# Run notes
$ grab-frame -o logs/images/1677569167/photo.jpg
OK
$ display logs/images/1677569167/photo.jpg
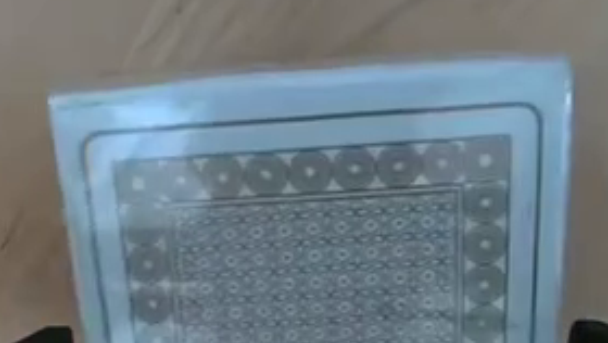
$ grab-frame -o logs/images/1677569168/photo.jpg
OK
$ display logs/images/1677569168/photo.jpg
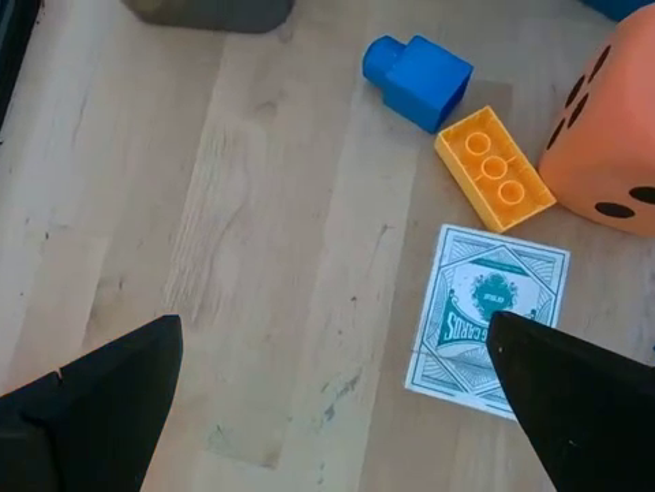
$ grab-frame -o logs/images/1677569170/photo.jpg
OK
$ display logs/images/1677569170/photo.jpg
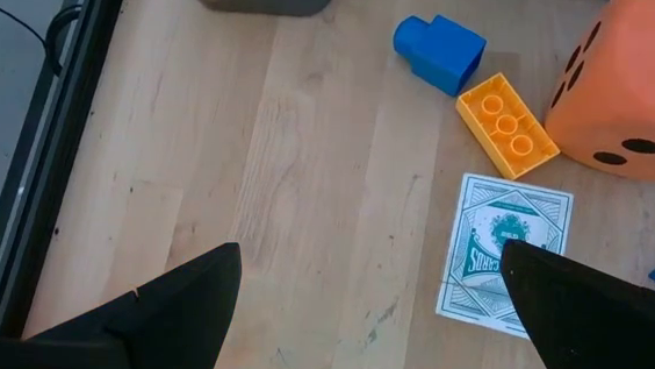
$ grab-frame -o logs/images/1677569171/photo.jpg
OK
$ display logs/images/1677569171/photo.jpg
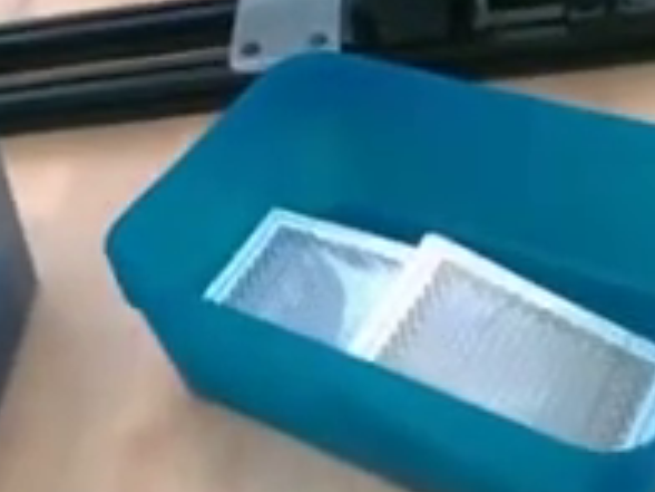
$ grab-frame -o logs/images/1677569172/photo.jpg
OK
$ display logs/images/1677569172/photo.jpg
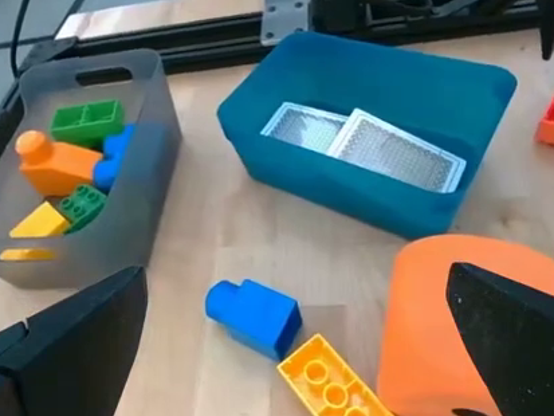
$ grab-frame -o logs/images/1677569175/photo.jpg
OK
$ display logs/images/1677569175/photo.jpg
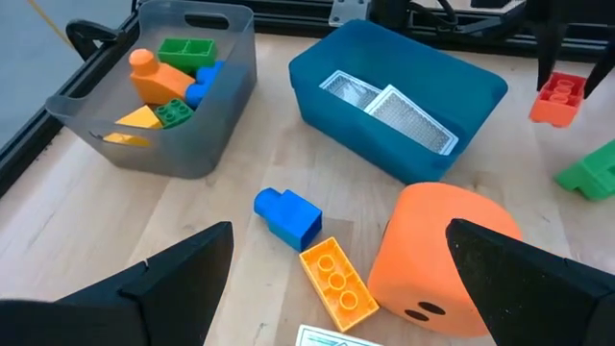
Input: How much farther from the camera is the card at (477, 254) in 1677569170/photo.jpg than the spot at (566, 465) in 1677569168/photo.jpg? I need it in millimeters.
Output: 144 mm.
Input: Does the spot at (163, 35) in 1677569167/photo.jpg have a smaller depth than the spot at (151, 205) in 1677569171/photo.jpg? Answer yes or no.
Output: Yes.
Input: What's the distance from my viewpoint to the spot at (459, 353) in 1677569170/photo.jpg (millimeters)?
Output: 237 mm.
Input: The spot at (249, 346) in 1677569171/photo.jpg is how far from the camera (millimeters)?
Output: 332 mm.
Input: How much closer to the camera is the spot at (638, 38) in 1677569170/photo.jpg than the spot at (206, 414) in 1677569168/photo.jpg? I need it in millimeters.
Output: 81 mm.
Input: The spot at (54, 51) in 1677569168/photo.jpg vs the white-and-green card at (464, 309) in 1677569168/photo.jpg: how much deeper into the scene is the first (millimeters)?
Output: 78 mm.
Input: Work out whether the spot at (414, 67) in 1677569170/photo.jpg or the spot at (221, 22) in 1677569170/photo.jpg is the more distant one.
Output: The spot at (221, 22) in 1677569170/photo.jpg.
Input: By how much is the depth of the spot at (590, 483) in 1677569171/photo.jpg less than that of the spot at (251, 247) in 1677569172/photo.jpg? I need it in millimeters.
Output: 50 mm.
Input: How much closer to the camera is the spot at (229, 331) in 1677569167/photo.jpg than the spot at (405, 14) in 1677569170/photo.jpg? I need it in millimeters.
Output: 197 mm.
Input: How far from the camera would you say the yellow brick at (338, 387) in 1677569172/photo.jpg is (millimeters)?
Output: 240 mm.
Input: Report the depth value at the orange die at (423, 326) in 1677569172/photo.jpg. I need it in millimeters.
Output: 196 mm.
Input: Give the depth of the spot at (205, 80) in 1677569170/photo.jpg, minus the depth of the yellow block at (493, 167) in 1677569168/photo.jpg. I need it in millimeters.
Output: 65 mm.
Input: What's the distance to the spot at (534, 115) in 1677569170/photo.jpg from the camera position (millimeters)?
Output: 256 mm.
